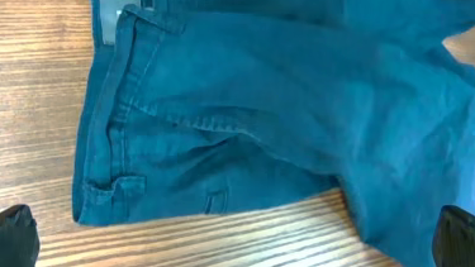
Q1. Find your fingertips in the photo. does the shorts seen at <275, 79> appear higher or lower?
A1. Higher.

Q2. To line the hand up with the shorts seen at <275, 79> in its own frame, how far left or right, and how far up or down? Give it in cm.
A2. Right by 3 centimeters and down by 6 centimeters.

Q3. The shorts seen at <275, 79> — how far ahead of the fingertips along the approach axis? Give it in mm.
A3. Around 208 millimeters.

